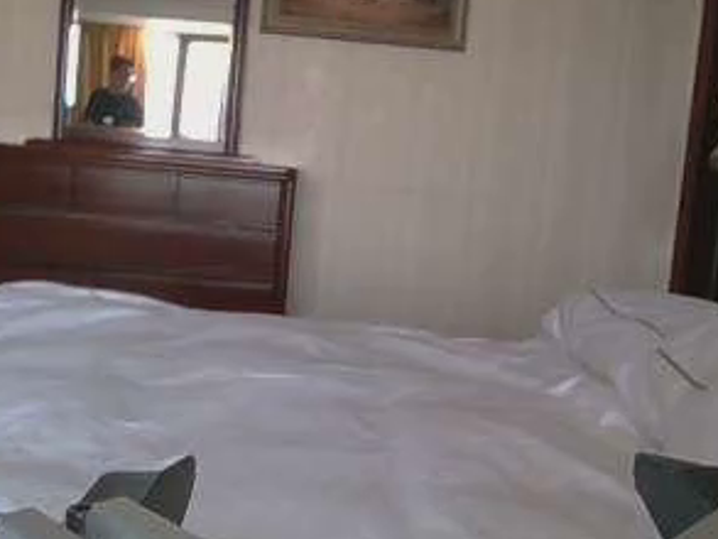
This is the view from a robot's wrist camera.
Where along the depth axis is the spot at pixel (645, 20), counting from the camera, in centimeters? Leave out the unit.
376.0
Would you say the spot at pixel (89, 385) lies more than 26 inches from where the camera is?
Yep
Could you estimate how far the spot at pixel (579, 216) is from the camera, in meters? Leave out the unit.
3.829
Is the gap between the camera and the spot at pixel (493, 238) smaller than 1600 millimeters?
Nope
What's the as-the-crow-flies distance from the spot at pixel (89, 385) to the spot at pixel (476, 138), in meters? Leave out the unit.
2.794
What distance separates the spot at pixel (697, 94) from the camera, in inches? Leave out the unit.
147.4
